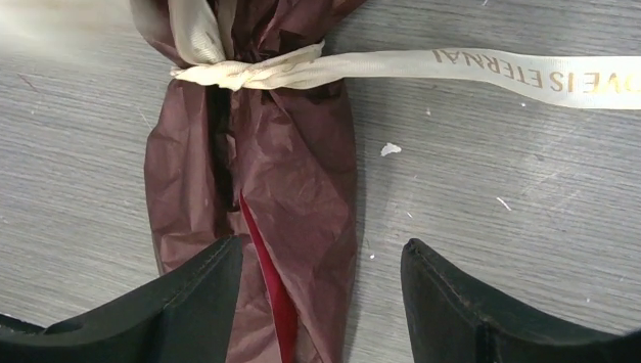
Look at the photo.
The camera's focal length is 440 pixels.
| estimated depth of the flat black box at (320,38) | no flat black box in this image |
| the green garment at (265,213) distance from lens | no green garment in this image |
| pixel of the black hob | not in the image |
